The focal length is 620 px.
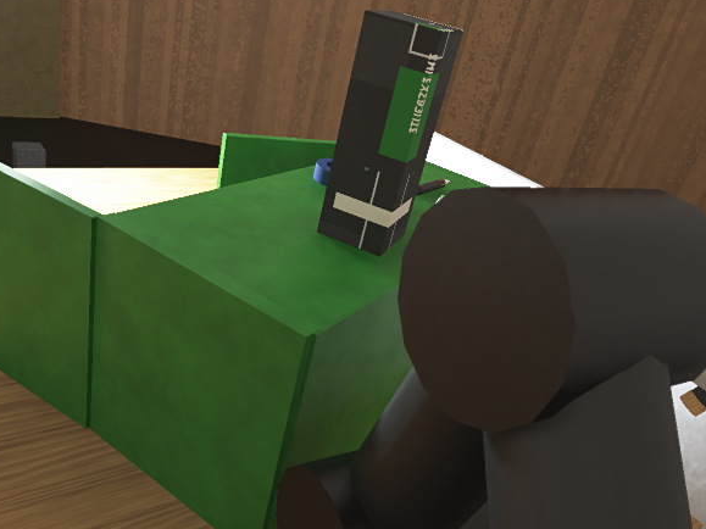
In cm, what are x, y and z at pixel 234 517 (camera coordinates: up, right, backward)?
(-22.8, -10.7, -55.0)

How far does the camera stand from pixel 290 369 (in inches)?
18.22

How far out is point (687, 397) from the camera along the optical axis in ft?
2.602

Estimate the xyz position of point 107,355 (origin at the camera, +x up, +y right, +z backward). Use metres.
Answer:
(-0.087, -0.235, -0.589)

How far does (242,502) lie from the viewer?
53.9 cm

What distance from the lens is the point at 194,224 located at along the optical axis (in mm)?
569

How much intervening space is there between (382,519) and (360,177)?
12.16 inches

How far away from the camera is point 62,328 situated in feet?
1.987

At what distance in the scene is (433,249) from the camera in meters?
0.295

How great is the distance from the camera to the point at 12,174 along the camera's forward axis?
0.577m

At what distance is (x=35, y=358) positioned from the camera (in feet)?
2.117

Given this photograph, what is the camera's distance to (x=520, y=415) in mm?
255

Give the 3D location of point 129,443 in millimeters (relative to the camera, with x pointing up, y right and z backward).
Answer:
(-178, -223, -611)

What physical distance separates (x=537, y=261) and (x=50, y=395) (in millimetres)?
586
